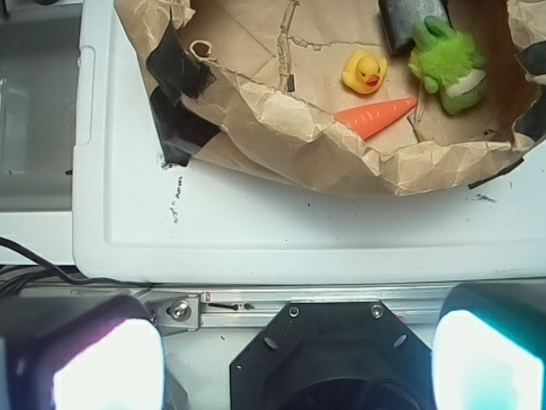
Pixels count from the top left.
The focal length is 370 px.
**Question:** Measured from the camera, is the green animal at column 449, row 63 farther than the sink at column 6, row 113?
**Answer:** No

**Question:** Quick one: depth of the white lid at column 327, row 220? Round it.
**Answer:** ~29cm

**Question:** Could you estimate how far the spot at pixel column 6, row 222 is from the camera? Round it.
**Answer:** ~31cm

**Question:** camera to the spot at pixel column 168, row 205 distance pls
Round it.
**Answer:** ~29cm

